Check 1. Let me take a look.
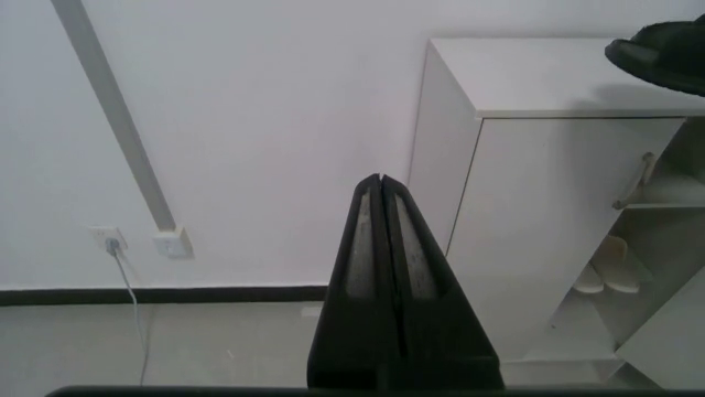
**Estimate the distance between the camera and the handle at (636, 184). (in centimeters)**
44.0 centimetres

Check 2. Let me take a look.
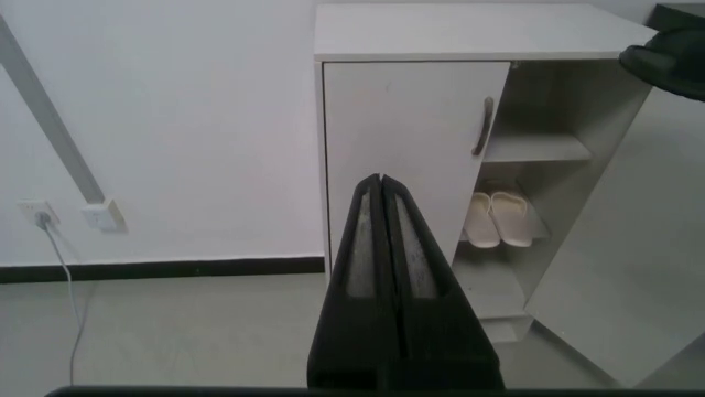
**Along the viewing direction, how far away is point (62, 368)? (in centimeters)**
86.0 centimetres

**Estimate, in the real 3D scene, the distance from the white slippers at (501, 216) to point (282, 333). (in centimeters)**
60.4 centimetres

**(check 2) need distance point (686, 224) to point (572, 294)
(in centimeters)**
25.3 centimetres

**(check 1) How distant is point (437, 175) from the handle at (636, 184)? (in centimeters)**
23.9 centimetres

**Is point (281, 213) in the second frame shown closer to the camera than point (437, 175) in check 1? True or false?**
false

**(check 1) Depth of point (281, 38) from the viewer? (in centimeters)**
56.5 centimetres

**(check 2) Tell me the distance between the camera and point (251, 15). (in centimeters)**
62.2 centimetres

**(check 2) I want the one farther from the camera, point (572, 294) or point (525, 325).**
point (525, 325)

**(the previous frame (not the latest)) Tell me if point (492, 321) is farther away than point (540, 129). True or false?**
true

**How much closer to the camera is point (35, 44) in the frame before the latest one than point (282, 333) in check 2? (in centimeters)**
36.9 centimetres

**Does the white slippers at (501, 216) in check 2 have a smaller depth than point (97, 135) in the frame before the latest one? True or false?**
false

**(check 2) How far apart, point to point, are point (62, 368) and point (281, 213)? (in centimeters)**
63.2 centimetres

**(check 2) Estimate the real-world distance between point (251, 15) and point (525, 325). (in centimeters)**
88.6 centimetres

